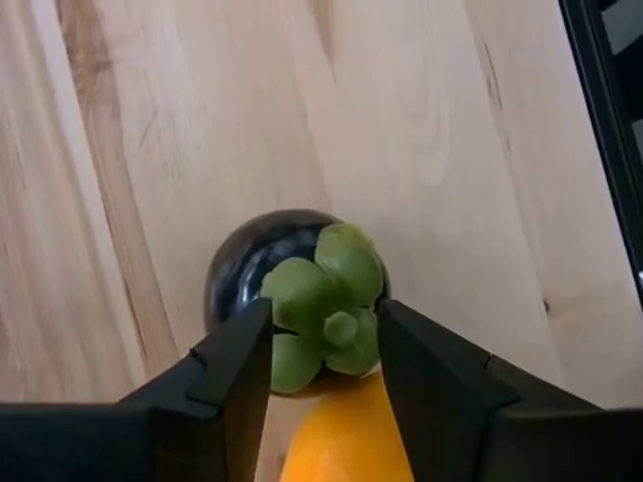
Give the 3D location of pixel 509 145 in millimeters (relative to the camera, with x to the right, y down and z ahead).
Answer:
(89, -45, 211)

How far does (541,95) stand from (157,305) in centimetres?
20.3

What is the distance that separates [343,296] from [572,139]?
0.172 metres

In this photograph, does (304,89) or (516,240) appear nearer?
(304,89)

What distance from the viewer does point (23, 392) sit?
0.150 meters

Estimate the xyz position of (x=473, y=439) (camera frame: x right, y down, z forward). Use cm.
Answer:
(2.2, 2.9, 6.3)

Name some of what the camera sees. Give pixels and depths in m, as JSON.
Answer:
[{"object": "dark round fruit", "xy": [251, 263], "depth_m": 0.121}, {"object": "green leafy cap", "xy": [320, 312], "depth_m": 0.110}]

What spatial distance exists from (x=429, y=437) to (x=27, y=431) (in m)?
0.065

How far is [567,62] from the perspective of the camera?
8.77 inches

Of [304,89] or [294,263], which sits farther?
[304,89]

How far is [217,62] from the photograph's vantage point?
0.584ft

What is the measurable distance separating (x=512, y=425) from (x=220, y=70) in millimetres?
168

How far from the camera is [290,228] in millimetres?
124

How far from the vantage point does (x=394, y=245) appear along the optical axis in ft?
0.630

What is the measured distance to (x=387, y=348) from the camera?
0.319ft

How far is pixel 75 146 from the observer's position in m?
0.161

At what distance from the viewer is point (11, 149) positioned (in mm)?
155

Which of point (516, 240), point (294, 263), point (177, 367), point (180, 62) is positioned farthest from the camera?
point (516, 240)
